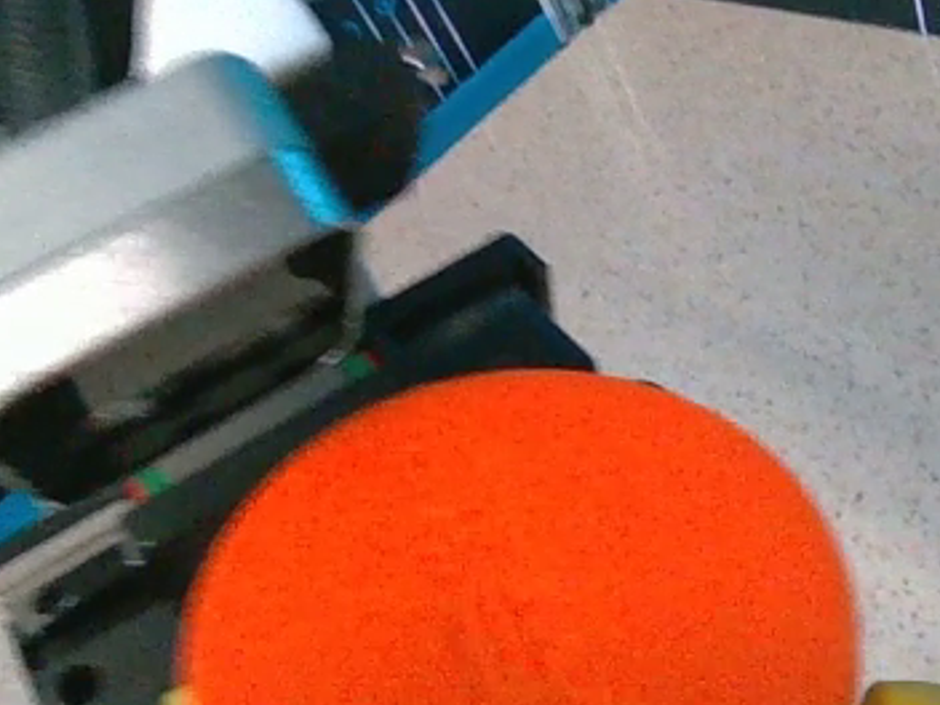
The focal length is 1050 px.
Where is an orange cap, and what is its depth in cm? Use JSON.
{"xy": [522, 639], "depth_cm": 7.6}
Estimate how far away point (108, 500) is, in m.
0.152
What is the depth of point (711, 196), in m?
0.606
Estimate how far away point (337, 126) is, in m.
0.111
